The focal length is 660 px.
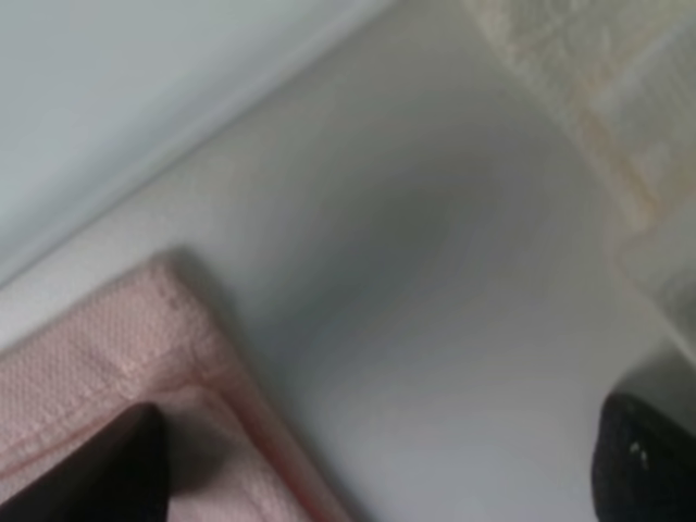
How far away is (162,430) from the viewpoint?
4.59 inches

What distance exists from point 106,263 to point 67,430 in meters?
0.033

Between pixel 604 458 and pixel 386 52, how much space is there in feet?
0.233

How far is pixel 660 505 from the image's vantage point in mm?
87

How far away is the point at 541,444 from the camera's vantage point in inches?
4.81

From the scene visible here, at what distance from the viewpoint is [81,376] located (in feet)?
0.389

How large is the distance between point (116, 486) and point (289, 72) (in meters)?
0.064

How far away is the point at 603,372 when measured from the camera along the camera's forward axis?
0.117m

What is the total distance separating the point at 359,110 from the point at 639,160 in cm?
4.5

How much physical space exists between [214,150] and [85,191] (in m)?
0.022

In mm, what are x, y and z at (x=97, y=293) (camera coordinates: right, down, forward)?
(-43, 6, 114)

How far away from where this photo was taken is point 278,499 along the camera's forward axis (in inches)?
4.90

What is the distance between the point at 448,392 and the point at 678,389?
0.131ft

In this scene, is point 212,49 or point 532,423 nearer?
point 212,49

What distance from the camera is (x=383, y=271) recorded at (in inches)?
4.40

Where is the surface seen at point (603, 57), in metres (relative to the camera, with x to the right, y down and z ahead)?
(0.038, -0.030, 0.099)

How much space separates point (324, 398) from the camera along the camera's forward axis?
0.394 ft

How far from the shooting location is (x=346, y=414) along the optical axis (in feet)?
0.397

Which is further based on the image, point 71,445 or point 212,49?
point 71,445

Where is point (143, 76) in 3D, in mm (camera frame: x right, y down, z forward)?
(-31, -28, 101)

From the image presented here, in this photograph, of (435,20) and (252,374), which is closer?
(435,20)
